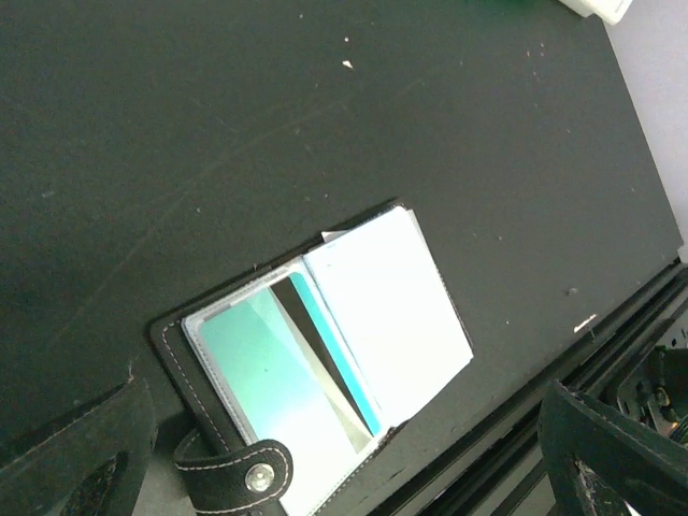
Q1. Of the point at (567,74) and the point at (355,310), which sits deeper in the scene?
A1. The point at (567,74).

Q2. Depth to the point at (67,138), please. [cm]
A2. 15.5 cm.

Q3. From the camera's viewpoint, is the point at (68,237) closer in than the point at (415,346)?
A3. Yes.

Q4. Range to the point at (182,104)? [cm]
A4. 18.4 cm.

